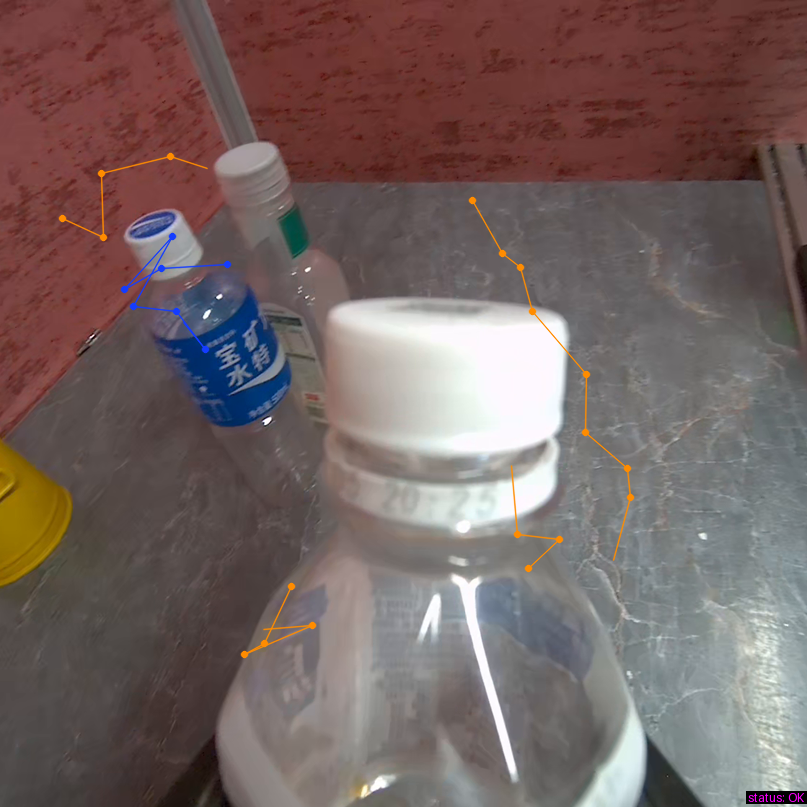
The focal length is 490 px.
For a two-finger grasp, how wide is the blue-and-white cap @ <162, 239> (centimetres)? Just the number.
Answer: 3.0
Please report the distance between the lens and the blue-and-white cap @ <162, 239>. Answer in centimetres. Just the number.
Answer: 24.2
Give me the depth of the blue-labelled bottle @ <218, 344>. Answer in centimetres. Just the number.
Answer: 27.1
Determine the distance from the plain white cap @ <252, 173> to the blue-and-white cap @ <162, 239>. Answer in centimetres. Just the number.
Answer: 7.1
